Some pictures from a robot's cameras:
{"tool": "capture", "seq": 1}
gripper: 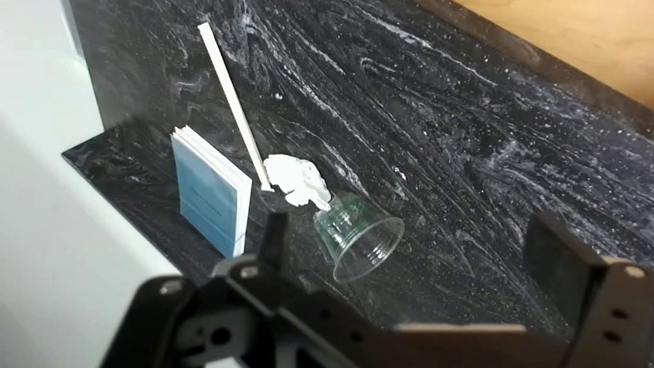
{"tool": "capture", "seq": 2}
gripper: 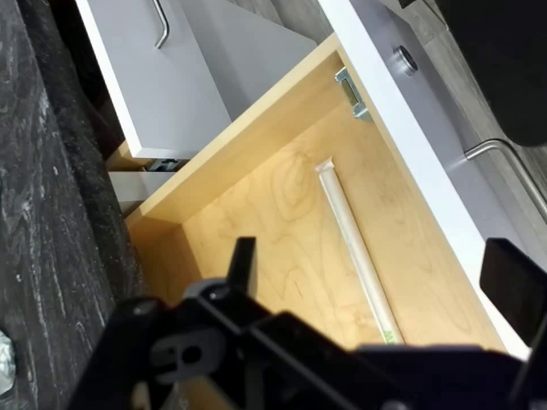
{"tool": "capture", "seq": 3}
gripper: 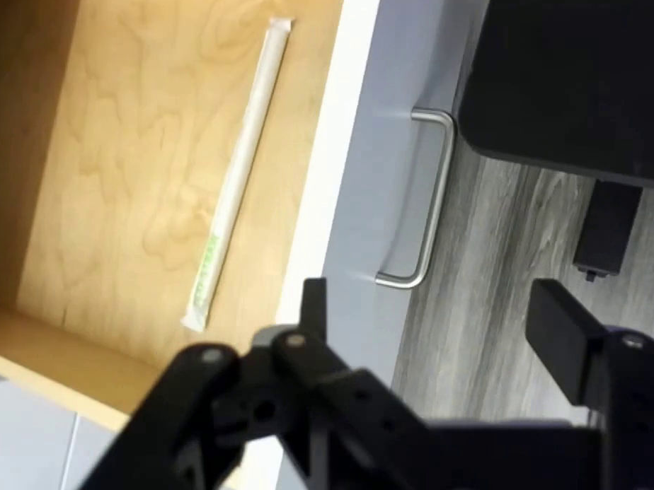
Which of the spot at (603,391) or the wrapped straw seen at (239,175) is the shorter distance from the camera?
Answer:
the spot at (603,391)
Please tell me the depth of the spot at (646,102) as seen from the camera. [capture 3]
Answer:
9.9in
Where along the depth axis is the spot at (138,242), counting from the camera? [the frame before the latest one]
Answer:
21.4in
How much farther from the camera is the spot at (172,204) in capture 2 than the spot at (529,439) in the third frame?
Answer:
14.8in
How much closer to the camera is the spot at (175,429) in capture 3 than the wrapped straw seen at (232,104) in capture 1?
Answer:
19.4in
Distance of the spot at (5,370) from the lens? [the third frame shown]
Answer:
14.3in
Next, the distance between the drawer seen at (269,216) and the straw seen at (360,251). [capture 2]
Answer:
4.6in
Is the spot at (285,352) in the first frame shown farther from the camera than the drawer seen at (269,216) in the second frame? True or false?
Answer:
false
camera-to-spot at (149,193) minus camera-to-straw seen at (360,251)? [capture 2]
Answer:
3.7in
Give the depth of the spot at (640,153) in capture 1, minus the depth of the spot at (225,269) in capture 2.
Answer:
-8.2in
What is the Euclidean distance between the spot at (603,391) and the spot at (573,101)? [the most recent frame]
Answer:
8.2in
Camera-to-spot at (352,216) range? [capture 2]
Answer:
15.8in
